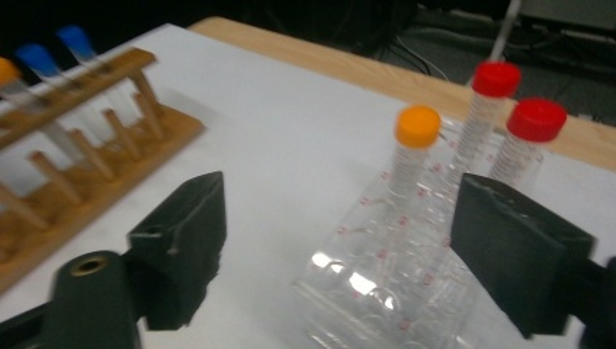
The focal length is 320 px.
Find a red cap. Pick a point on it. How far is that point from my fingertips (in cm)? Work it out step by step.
Where the fingertips would meet: pixel (332, 192), depth ≈ 11.2 cm
Red cap: pixel (538, 119), depth ≈ 13.7 cm
Forward = object depth - fingertip depth = 13.7 - 11.2 = 2.5 cm
Right of the fingertips ≈ 9.2 cm
Down from the fingertips ≈ -3.0 cm
Total distance = √(forward² + right² + down²) = √(2.5² + 9.2² + (-3.0)²) = 10.0 cm
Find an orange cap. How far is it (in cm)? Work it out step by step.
Pixel: (417, 127)
Edge pixels: (395, 127), (439, 127)
Size in the image = 439 - 395 = 44 px
Real size ≈ 2.0 cm
Distance from the camera = focal length · real size / size in the image = 320 · 2.0 / 44 = 14.5 cm
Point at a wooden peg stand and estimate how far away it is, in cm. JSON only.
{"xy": [44, 217], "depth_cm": 26.3}
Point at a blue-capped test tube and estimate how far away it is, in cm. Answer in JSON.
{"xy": [71, 34], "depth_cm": 25.5}
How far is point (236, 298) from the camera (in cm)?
22.1
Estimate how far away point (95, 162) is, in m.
0.266
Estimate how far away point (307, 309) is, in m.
0.214
